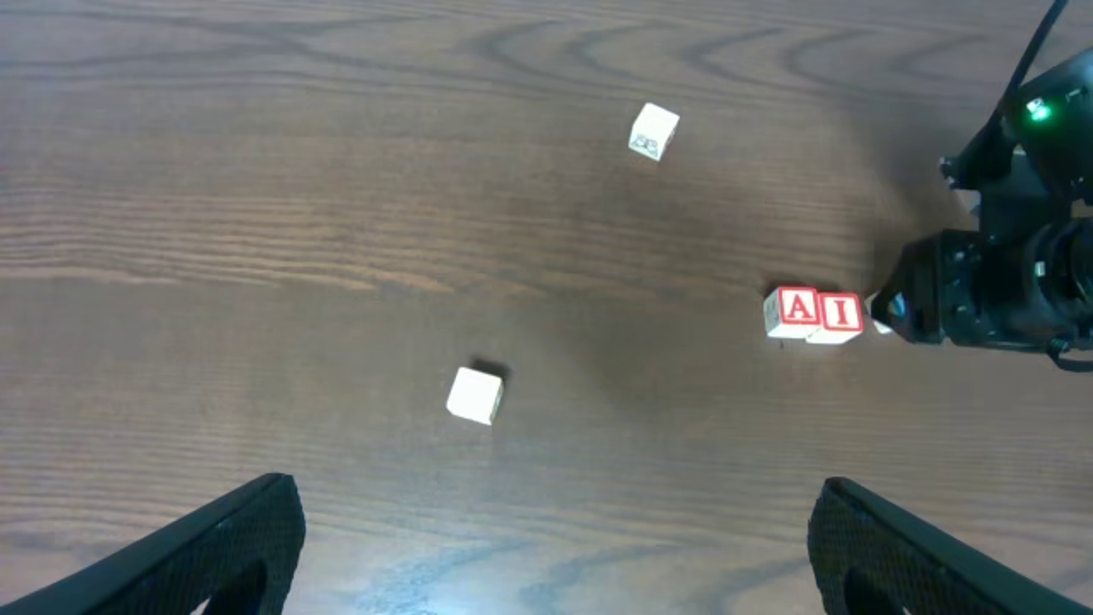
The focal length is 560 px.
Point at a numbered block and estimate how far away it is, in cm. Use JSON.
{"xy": [841, 304], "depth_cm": 40.6}
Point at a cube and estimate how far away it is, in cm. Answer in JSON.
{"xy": [791, 306], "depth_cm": 40.6}
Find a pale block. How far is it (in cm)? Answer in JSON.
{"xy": [480, 386], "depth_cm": 38.4}
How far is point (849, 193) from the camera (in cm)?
47.4
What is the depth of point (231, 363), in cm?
41.9
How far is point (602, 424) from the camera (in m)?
0.41
